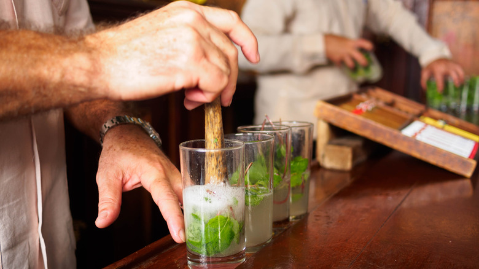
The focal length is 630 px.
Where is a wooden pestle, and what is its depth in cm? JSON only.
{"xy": [214, 143], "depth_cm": 64.9}
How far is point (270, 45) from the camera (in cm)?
156.0
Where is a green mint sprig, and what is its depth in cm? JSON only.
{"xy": [212, 234], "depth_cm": 63.7}
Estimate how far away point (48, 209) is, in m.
0.834
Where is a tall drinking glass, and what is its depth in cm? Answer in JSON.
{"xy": [214, 203], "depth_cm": 63.7}
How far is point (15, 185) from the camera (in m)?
0.748
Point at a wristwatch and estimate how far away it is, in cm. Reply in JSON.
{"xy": [129, 121], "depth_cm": 81.3}
